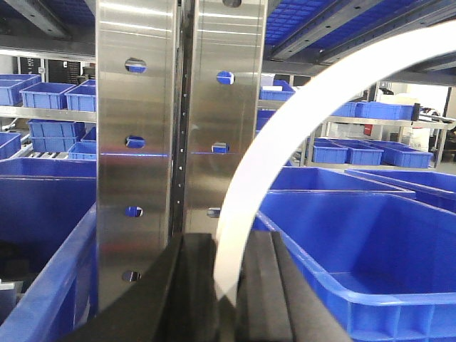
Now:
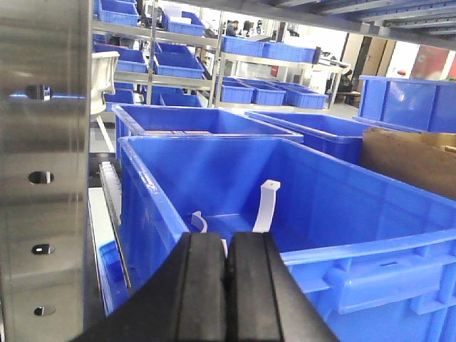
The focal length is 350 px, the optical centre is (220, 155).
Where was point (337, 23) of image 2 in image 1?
[439, 78]
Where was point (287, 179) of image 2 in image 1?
[402, 237]
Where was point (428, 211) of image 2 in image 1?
out of view
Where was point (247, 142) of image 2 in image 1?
[355, 198]
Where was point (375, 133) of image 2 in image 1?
out of view
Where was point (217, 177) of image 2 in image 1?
[325, 233]
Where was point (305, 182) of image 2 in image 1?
[423, 239]
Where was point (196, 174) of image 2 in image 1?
[303, 229]
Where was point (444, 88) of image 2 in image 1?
out of view
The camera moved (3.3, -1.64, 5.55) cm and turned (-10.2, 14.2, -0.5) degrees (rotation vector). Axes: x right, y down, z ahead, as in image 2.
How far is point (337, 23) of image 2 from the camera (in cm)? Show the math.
Match in image 1: (439, 78)
Lens distortion: small
Corrected for the turn = (439, 78) rotated by (10.2, -14.2, 0.5) degrees = (341, 24)
Shift in x = 341 - 337 = 4 px, too small to triangulate
Depth ≈ 103.8 cm
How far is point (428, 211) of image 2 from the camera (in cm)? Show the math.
Match in image 1: out of view, so can't triangulate
Depth ≈ 40.2 cm
